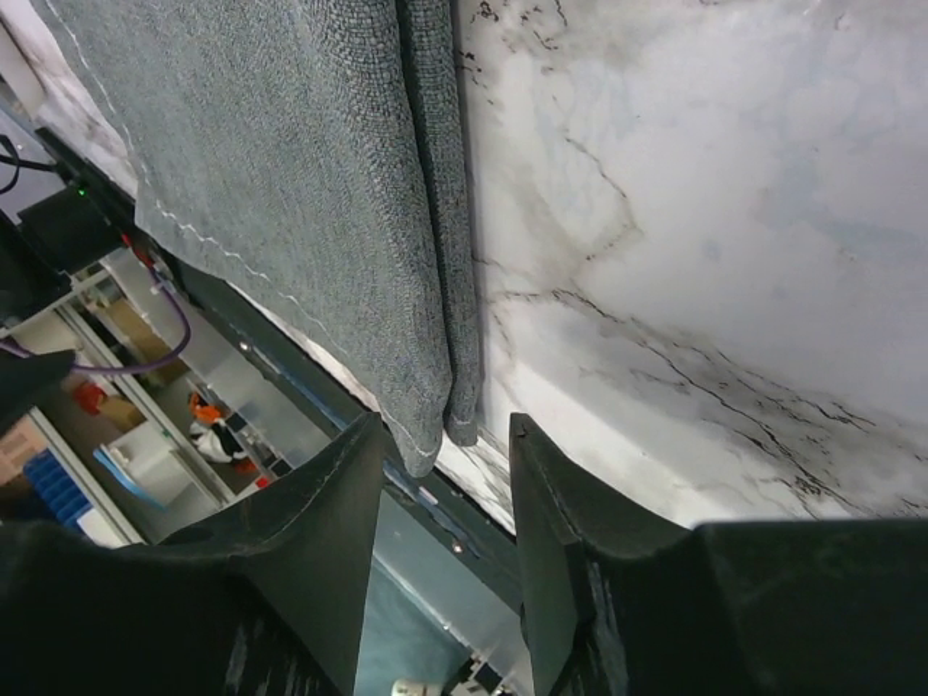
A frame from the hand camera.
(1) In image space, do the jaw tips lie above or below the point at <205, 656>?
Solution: above
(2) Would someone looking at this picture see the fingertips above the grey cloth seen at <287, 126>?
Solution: no
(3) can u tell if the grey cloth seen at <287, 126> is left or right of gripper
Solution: left
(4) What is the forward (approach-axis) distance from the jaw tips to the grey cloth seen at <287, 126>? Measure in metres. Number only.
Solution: 0.085
